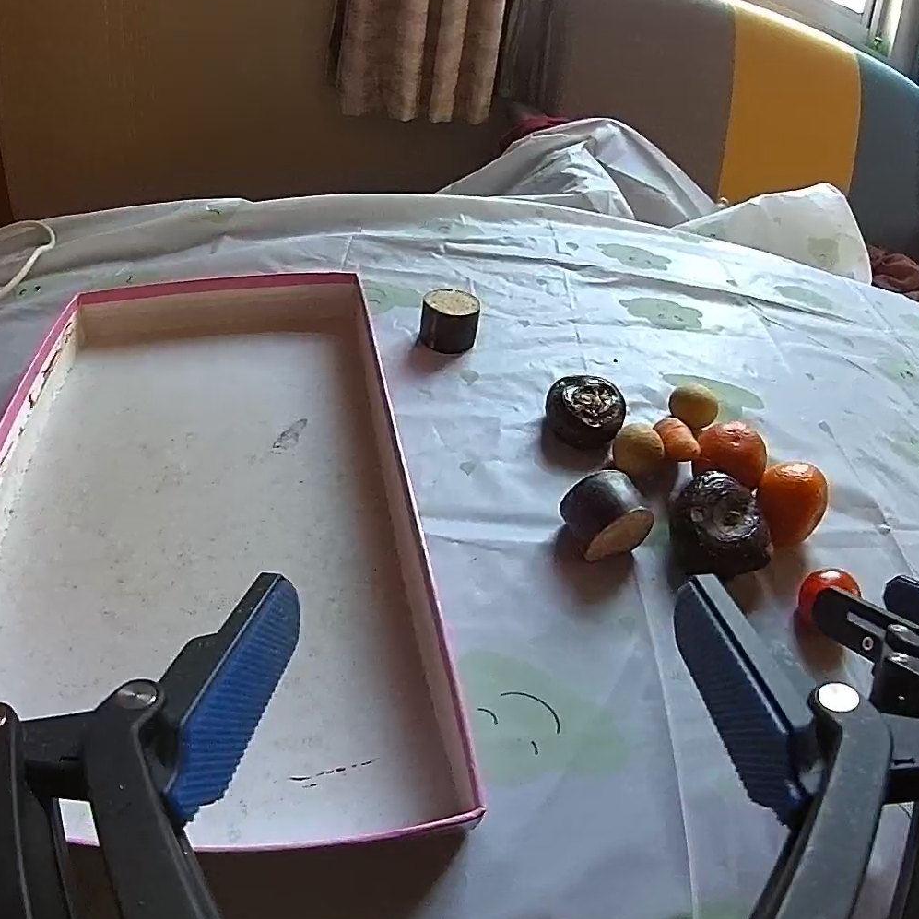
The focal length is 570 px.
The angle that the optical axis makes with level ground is 45 deg.
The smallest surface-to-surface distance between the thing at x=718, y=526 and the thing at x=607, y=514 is 1.0 centimeters.
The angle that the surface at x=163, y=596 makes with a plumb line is 89 deg.
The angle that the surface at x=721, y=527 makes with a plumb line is 77 deg.
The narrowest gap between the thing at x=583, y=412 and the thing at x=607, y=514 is 4.4 centimeters.
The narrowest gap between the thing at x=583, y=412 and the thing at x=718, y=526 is 5.2 centimeters.
